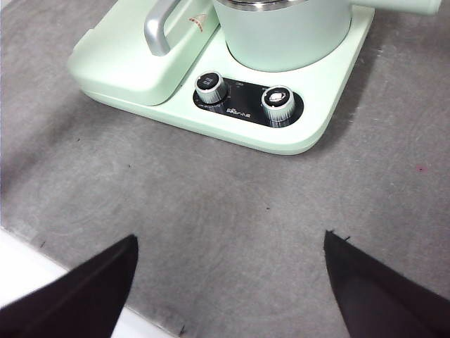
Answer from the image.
What lateral correction lines the TCP up with the knob at 209,84?
a: right by 2.4 centimetres
b: left by 2.4 centimetres
b
How much does the wrist need to advance for the fingertips to be even with the knob at 209,84?
a: 46.9 centimetres
b: 149.5 centimetres
c: 26.2 centimetres
d: 83.7 centimetres
c
Seen from my wrist camera, is the knob at 209,84 above or below my line, and how far?
a: down by 3.0 centimetres
b: up by 3.0 centimetres
b
